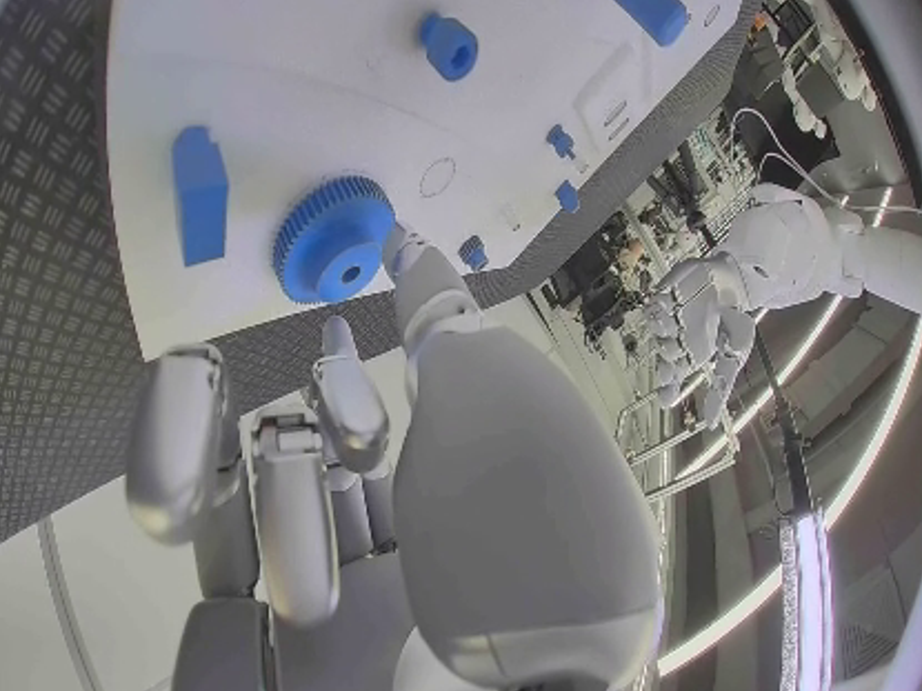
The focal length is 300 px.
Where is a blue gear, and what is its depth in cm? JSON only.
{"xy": [334, 238], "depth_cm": 11.1}
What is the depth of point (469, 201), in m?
0.19
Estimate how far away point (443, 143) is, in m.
0.13
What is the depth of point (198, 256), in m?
0.06
